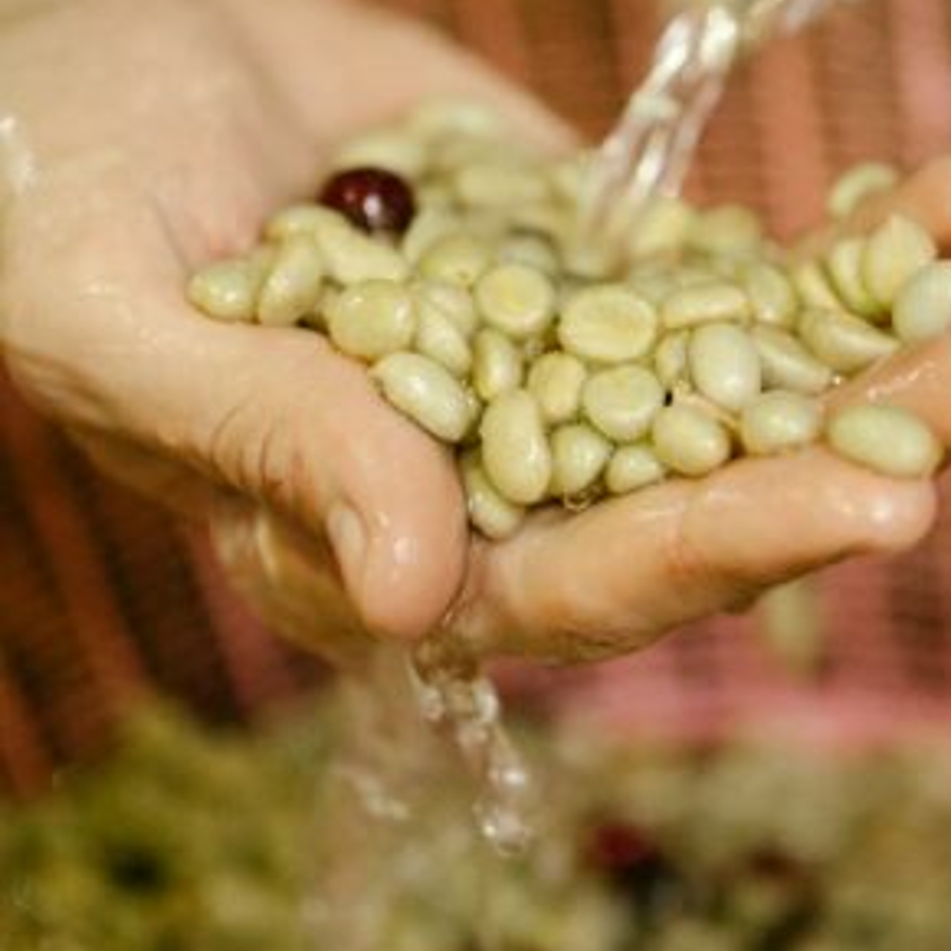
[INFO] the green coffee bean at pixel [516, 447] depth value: 36 cm
